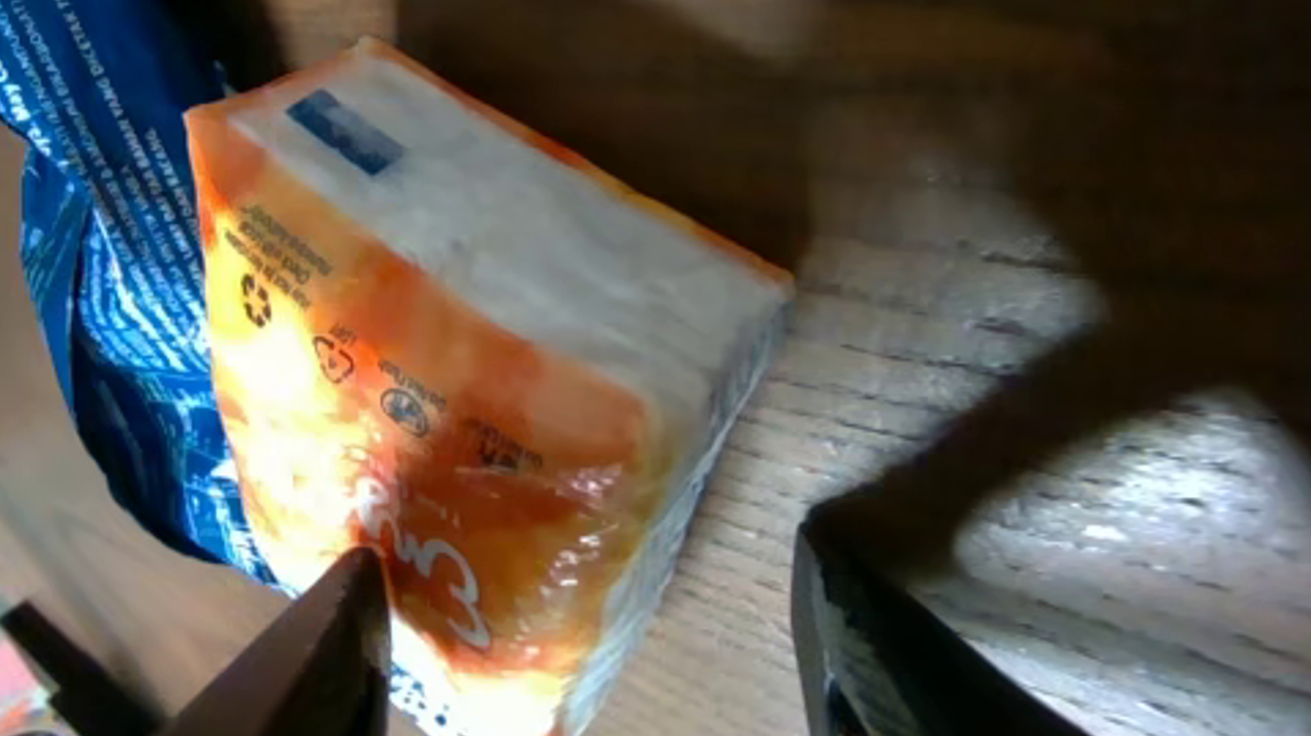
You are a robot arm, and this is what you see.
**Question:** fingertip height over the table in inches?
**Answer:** About 0.7 in.

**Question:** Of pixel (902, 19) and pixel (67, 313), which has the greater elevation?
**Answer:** Pixel (67, 313).

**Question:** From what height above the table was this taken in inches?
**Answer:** About 2.5 in.

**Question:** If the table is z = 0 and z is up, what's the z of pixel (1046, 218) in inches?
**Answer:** About 0.0 in.

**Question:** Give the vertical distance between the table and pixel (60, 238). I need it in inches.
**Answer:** About 0.9 in.

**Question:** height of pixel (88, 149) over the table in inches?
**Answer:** About 0.9 in.

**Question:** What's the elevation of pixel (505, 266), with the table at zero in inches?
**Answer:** About 0.7 in.

